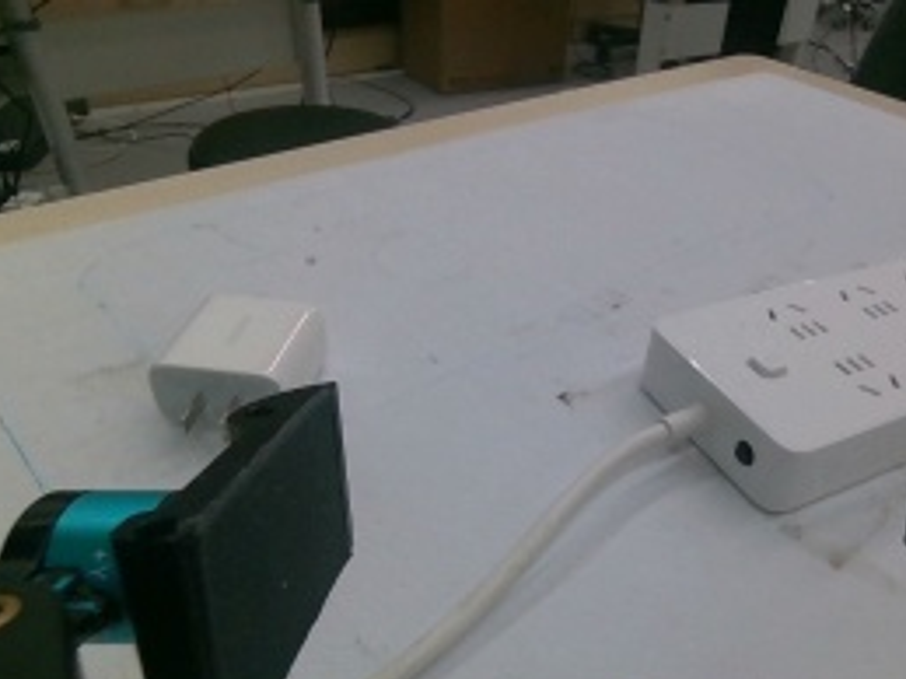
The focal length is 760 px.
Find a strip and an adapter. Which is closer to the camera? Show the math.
Strip: pixel (890, 369), depth ≈ 29.0 cm
Adapter: pixel (239, 355), depth ≈ 26.1 cm
Compare the depths: 26.1 < 29.0
Closer: adapter
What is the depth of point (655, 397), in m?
0.304
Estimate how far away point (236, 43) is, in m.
1.712
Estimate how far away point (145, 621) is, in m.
0.066
